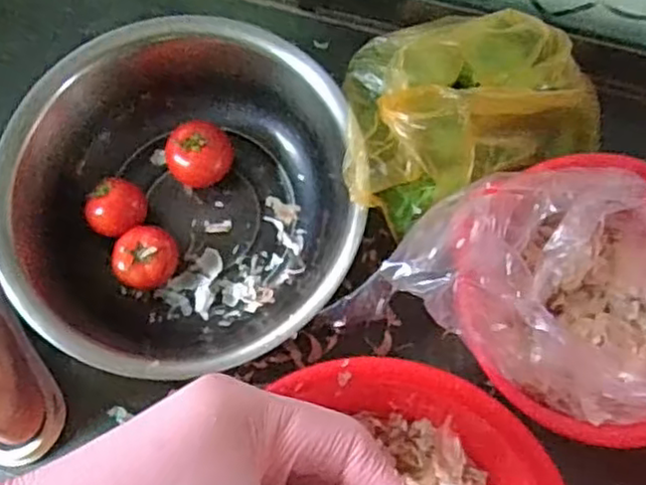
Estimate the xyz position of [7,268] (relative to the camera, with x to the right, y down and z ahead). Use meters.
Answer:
(-0.309, 0.026, 0.667)

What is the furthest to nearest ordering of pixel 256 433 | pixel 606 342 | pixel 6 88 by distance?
pixel 6 88
pixel 606 342
pixel 256 433

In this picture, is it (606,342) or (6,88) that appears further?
(6,88)

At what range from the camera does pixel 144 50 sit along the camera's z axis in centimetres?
74.7

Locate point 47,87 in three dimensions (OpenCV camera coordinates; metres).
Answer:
(-0.293, -0.164, 0.724)

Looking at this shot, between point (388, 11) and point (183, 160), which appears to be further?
point (388, 11)

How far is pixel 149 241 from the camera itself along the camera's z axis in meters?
0.727

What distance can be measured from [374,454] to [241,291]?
54.7 centimetres

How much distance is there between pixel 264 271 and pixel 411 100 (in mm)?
250

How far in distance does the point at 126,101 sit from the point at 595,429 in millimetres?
588

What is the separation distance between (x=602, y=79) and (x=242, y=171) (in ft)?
1.394

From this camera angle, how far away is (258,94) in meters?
0.781

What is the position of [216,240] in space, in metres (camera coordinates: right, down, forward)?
(-0.121, -0.003, 0.770)

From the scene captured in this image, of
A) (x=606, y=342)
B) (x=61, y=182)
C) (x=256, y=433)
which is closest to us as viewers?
(x=256, y=433)

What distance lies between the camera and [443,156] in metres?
0.674

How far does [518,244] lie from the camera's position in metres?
0.629

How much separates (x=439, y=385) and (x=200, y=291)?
28.8cm

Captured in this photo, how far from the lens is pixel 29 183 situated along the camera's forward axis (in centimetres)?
72.1

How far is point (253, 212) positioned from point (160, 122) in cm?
15.1

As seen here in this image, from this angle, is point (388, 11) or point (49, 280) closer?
point (49, 280)

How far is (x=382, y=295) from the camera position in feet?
2.136

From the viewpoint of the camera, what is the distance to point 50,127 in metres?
0.728

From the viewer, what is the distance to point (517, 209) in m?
0.625
